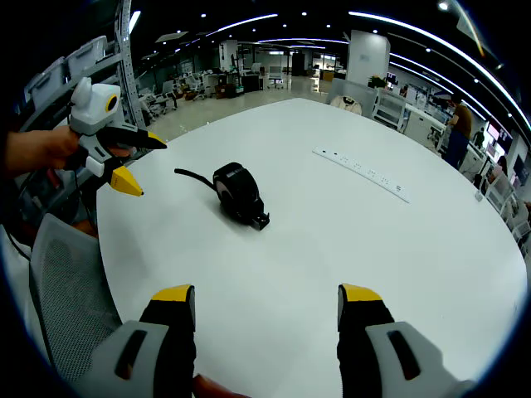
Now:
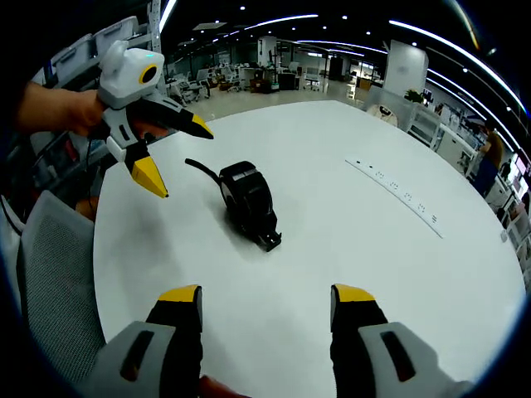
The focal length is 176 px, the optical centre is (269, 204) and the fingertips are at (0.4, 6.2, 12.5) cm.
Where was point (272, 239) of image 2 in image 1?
[262, 220]
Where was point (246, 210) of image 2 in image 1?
[240, 199]
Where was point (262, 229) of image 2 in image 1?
[253, 213]
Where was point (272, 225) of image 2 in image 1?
[260, 209]
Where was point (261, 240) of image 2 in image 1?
[254, 222]
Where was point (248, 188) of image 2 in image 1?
[240, 182]
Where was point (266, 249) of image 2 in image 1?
[259, 228]
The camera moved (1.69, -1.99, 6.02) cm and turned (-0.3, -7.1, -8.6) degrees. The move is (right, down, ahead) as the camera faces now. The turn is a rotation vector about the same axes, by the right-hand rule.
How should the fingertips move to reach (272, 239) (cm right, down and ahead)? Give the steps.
In image 1: (262, 220)
Lens distortion: too large to triangulate
Depth by eye ≈ 21.7 cm
Right of the camera ≈ 0.4 cm
Down from the camera ≈ 4.5 cm
Offset = (right, down, depth) - fingertips = (0.4, 4.5, 21.7) - (0.4, 6.2, 12.5) = (0.0, -1.7, 9.2) cm
If I closed now, would that point be between the fingertips? no
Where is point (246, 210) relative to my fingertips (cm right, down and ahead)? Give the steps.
In image 1: (240, 199)
Lens distortion: small
Without the rotation = (240, 199) rotated by (0.3, 7.1, 8.6) degrees = (263, 196)
Disparity in x = 263 - 246 = 17 px
Pixels from centre = 263 - 269 = -6 px
Depth = (focal length · move right - pixels from centre · move ahead) / disparity = (176 · 1.69 - (-6) · 6.02) / 17 = (297.44 - (-36.12)) / 17 = 333.56 / 17 = 19.6 cm
Right of the camera = (x - centre x) · depth / focal length = (246 - 269) · 19.6 / 176 = -2.6 cm
Down from the camera = (y - centre y) · depth / focal length = (210 - 204) · 19.6 / 176 = 0.7 cm
Offset = (right, down, depth) - fingertips = (-2.6, 0.7, 19.6) - (0.4, 6.2, 12.5) = (-3.0, -5.5, 7.1) cm
If I closed now, would that point be between the fingertips? no
